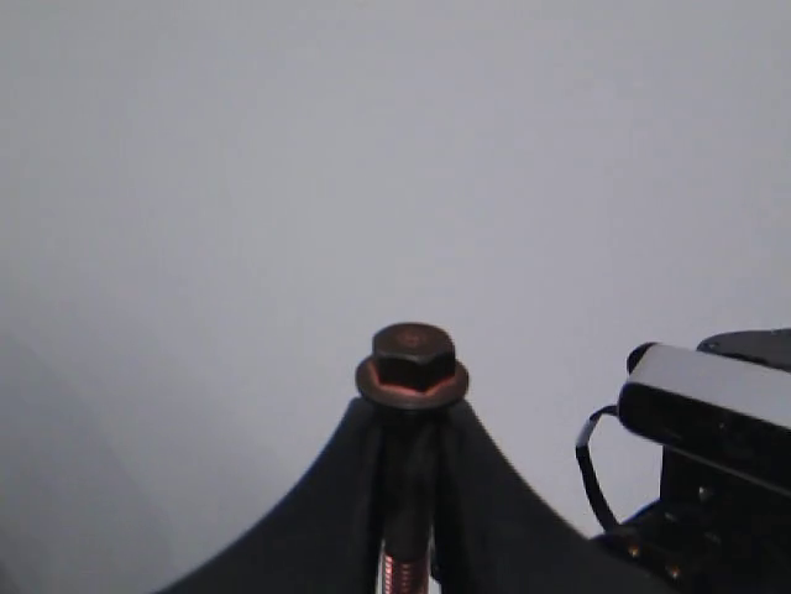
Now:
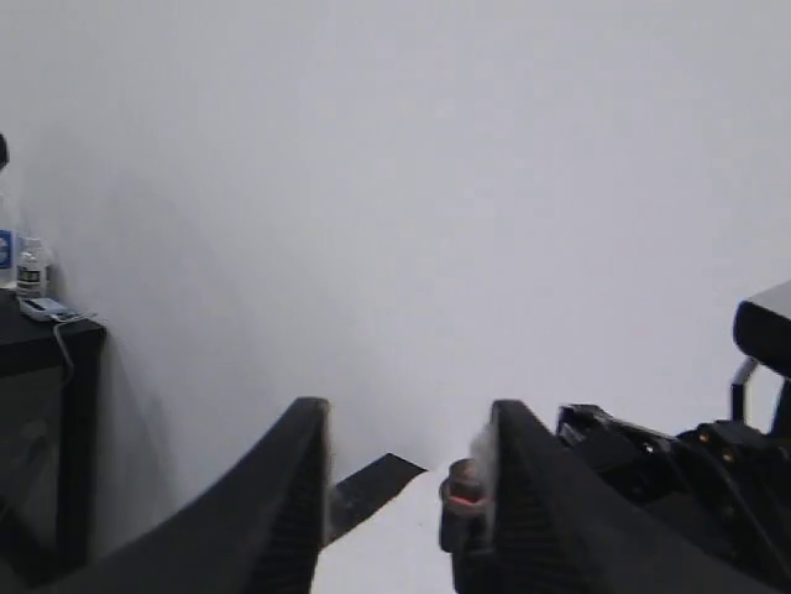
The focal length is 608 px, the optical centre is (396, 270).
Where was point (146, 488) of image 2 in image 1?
out of view
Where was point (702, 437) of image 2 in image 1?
moved
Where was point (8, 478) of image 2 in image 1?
out of view
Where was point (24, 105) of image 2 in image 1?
out of view
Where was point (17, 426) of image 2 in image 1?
out of view
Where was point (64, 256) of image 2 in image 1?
out of view
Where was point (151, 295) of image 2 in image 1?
out of view
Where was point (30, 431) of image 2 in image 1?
out of view
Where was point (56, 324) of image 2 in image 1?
out of view
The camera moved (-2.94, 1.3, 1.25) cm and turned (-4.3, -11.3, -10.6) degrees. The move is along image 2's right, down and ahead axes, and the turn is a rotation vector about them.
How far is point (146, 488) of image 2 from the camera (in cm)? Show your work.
Match in image 1: out of view, so can't triangulate
Depth by eye ≈ 131.2 cm
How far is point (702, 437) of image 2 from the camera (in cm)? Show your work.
Match in image 1: it moved, so can't triangulate
Depth by eye ≈ 21.1 cm
